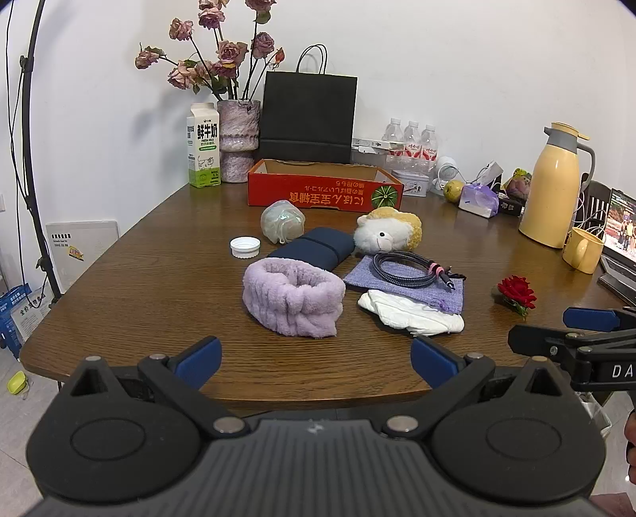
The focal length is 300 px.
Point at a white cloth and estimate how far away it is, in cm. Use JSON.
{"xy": [398, 311], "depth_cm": 29.3}
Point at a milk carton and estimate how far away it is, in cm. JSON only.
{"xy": [204, 160], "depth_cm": 73.1}
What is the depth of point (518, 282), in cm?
33.0
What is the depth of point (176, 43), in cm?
68.0
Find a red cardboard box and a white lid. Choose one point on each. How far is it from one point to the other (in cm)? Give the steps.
Red cardboard box: at (312, 185), depth ~ 59.9 cm
White lid: at (243, 246), depth ~ 39.8 cm
Difference across the image ~ 16.6 cm
Depth difference = 59.9 - 39.8 = 20.1 cm
Total distance = sqrt(difference across the image**2 + depth difference**2) = sqrt(16.6**2 + 20.1**2) = 26.1 cm
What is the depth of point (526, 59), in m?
0.734
